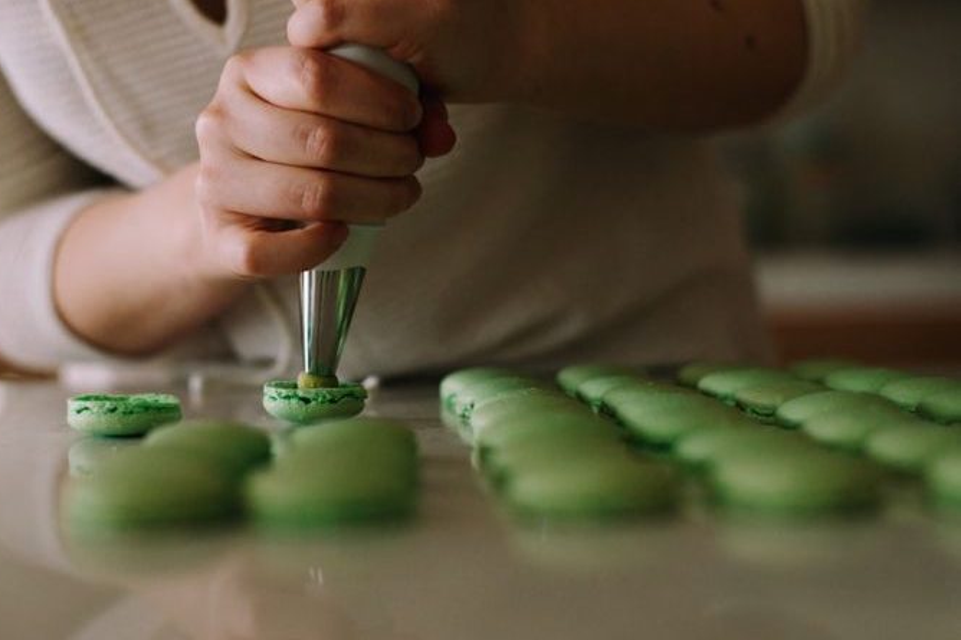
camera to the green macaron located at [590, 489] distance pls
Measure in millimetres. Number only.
590
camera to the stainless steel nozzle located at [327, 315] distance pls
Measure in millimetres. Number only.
781
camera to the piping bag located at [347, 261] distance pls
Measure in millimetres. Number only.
772
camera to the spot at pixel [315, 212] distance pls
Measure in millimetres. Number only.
750
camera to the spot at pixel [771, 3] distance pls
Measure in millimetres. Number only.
909
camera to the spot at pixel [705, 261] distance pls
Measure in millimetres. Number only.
1020
